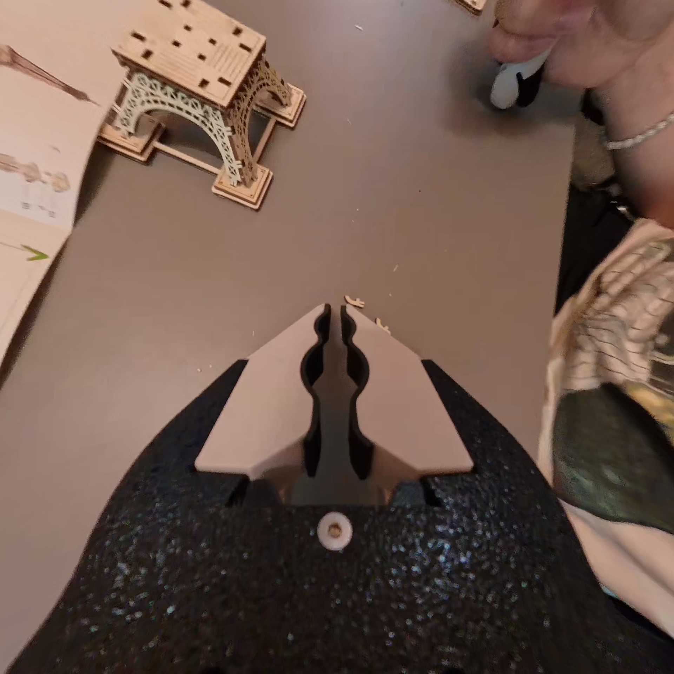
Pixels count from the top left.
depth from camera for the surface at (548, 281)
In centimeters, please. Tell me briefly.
About 19.6 cm from the camera.
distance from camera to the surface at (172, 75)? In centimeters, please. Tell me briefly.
11.8 cm.
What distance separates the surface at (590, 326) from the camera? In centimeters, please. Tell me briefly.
Approximately 21.6 cm.
